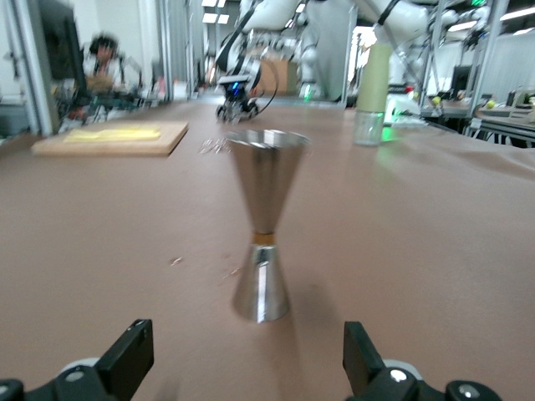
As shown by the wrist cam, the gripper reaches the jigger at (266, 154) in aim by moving up.
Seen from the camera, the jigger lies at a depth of eighteen centimetres.
